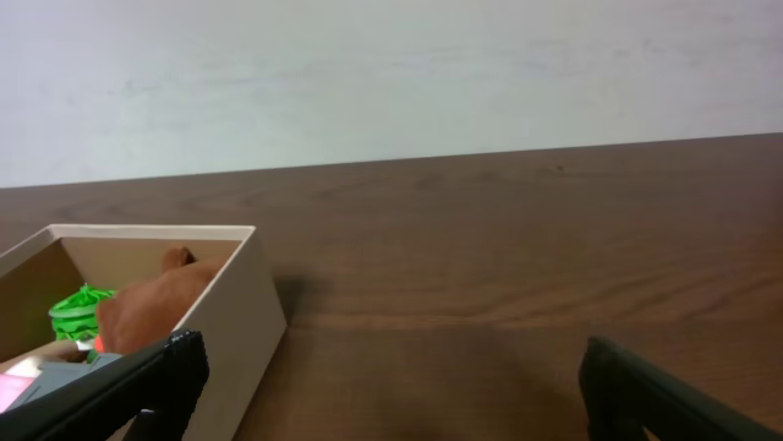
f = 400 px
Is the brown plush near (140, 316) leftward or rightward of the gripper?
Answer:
left
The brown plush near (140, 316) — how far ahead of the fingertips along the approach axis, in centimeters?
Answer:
13.0
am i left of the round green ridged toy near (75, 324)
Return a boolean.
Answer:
False
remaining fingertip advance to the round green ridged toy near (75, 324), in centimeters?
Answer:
16.6
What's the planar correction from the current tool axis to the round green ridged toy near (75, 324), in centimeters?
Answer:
left 23.9, then down 12.6
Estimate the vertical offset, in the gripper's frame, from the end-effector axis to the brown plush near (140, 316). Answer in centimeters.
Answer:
down 9.0
